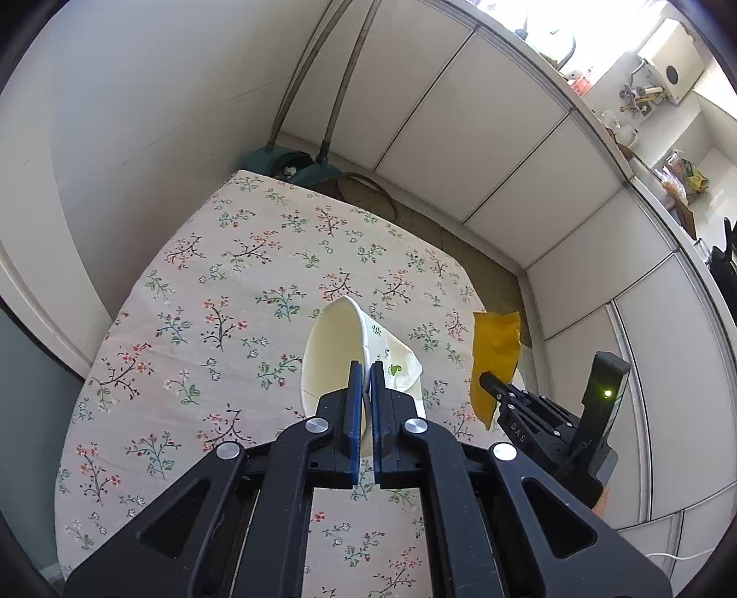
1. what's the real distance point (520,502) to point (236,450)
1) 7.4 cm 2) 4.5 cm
1)
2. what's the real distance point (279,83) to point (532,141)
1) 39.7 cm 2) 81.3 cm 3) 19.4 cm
2)
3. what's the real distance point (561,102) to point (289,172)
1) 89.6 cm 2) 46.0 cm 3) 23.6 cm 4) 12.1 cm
1)
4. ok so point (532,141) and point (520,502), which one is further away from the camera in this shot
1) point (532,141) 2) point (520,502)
1)
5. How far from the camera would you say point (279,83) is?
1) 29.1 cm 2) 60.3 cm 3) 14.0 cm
2)
